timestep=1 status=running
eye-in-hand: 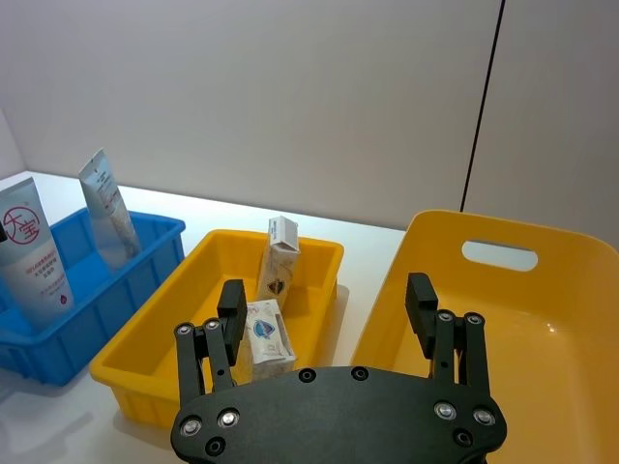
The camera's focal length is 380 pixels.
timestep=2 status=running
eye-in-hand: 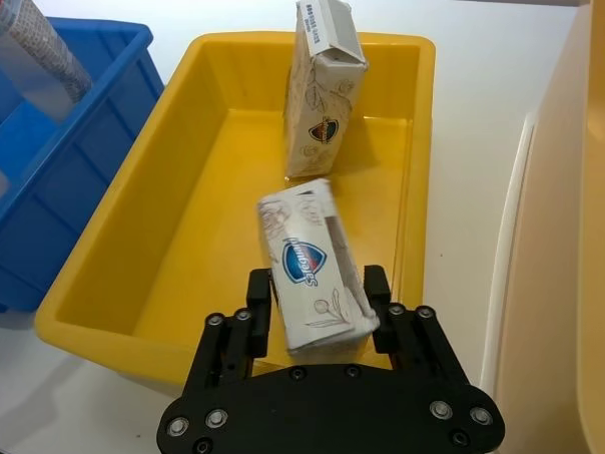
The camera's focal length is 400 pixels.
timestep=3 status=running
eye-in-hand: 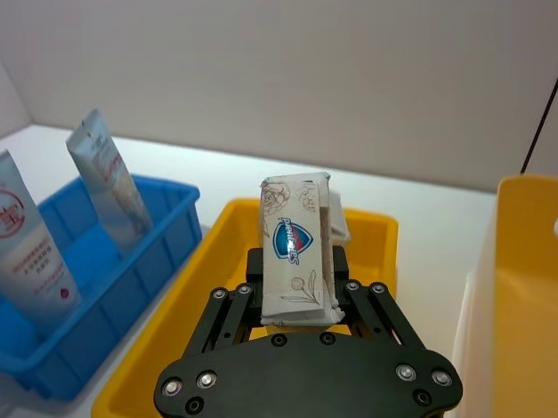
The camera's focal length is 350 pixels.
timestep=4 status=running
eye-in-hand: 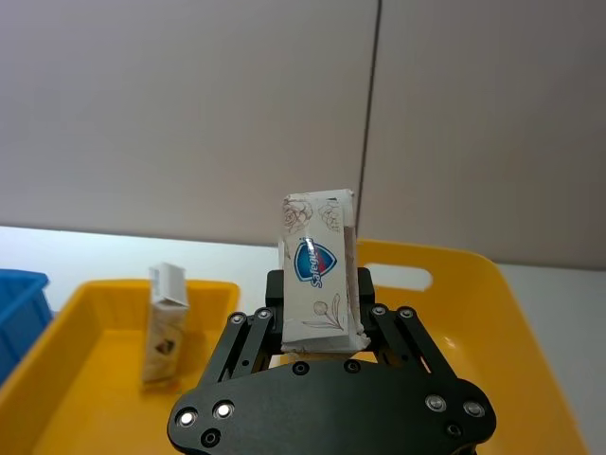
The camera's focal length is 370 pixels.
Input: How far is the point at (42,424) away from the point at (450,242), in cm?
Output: Around 55.1 cm.
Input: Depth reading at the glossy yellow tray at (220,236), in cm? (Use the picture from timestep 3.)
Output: Roughly 35.0 cm.
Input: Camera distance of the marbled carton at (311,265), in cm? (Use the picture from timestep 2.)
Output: The marbled carton at (311,265) sits about 13.8 cm away.
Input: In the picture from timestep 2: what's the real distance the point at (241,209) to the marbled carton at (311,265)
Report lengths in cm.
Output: Around 16.1 cm.
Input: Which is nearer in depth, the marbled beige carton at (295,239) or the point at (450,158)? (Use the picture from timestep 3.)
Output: The marbled beige carton at (295,239) is closest.
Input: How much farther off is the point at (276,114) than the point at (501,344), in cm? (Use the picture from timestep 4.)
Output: Around 12.9 cm deeper.
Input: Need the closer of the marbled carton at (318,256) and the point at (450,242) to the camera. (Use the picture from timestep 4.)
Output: Closer: the marbled carton at (318,256)
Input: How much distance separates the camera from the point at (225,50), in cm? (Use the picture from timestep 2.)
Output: The depth is 29.3 cm.
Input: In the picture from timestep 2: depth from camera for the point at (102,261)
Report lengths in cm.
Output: 21.5 cm or so.
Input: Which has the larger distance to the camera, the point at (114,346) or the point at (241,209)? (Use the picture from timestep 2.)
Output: The more distant is the point at (241,209).
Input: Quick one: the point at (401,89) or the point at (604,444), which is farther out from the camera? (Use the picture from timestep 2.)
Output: That's the point at (401,89).
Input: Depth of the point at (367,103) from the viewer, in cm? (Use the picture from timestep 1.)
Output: Around 54.4 cm.
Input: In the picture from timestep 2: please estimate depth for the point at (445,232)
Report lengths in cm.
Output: The depth is 27.1 cm.
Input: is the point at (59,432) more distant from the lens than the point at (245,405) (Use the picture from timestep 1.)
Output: Yes.
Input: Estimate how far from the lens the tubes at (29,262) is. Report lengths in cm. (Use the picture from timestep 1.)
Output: Looks like 37.4 cm.
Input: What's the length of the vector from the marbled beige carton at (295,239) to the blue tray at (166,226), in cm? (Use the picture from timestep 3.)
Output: My estimate is 25.1 cm.
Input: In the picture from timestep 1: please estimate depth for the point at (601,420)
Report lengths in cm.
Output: Somewhere near 32.7 cm.
